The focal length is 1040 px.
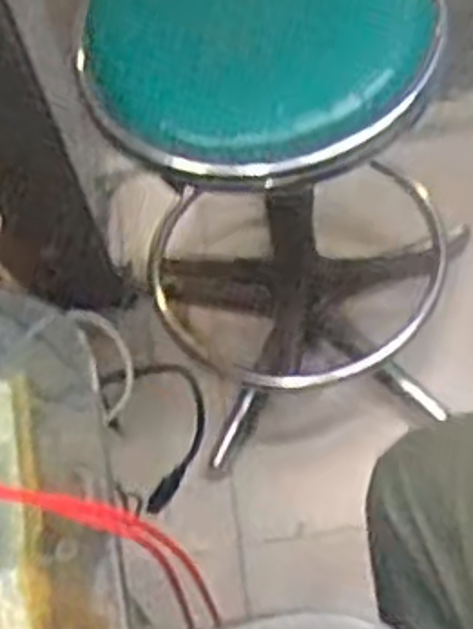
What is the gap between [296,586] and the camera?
1170mm

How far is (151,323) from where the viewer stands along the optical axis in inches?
55.04

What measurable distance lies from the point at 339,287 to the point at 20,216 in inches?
16.30

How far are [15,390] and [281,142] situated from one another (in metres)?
0.481

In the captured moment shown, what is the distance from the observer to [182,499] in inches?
49.08

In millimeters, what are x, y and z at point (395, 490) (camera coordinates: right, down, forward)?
(100, 110, 649)

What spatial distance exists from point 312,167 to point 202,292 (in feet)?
1.763

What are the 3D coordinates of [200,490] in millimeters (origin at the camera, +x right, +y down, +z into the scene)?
(-42, 209, 1255)

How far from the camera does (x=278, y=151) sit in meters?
0.849

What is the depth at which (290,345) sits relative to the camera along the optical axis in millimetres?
1411

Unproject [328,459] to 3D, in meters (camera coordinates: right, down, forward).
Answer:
(0.112, 0.175, 1.257)

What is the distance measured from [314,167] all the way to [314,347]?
573 millimetres

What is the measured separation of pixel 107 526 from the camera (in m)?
0.360

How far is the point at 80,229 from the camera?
133.7cm

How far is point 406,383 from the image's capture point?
1284 millimetres

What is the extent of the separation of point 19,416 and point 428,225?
1.076 metres

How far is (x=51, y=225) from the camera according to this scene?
131.6 cm
